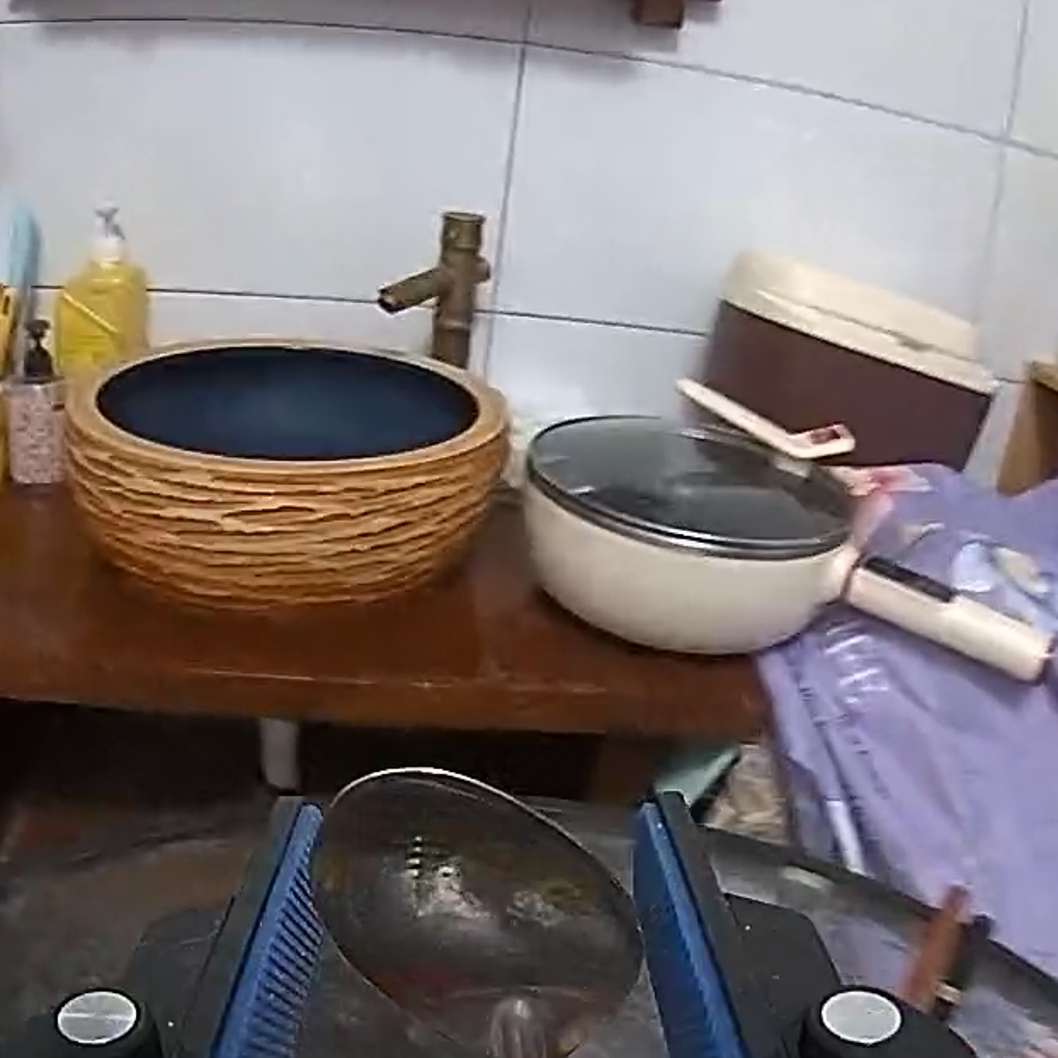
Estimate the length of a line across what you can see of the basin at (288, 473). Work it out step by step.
Actual size ≈ 34.9 cm
Edge pixels: (67, 477), (500, 477)
Apparent size = 500 - 67 = 433 px
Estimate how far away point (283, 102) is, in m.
1.004
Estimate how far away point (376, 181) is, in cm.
105.0
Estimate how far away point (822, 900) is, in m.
0.581
